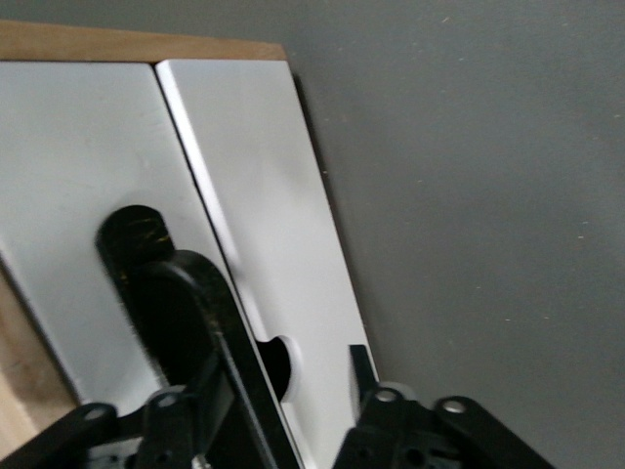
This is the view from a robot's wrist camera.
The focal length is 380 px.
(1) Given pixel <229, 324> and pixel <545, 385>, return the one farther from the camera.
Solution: My answer is pixel <545, 385>.
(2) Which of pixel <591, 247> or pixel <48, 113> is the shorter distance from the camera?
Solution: Pixel <48, 113>, by the look of it.
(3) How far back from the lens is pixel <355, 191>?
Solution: Its depth is about 26.7 cm.
